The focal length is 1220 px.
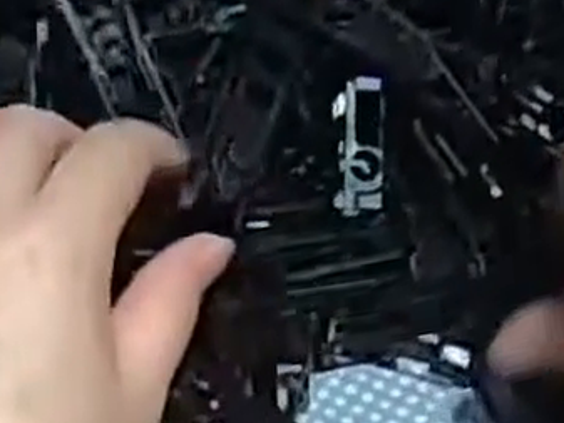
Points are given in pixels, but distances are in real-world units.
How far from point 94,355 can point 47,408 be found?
17 mm

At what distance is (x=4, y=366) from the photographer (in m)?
0.247

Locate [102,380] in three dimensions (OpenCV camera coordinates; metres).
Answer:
(-0.039, 0.037, 0.263)

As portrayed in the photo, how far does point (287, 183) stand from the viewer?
336mm

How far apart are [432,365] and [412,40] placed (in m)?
0.091

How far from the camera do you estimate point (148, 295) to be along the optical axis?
29.0 centimetres

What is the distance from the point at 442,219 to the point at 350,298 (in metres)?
0.033

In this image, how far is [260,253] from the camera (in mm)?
334

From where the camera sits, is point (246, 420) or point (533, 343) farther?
point (246, 420)

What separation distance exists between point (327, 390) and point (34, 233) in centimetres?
11.5

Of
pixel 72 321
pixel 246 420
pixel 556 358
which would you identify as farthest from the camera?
pixel 246 420

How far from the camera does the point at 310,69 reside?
339mm

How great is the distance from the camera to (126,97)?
13.35 inches

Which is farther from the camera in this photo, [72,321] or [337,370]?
[337,370]

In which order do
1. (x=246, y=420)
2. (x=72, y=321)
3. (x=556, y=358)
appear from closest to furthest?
(x=72, y=321), (x=556, y=358), (x=246, y=420)

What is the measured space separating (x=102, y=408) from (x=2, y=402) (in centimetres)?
2.4

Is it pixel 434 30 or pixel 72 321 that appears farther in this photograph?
pixel 434 30

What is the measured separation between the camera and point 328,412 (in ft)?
1.107

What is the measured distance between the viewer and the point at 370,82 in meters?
0.337

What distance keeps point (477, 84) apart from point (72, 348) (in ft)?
0.449

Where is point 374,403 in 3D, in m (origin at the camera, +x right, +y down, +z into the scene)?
(0.026, 0.054, 0.339)

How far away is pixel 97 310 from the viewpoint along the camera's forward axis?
0.265 m

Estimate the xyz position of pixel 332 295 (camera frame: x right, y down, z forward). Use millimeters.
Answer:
(14, 23, 333)
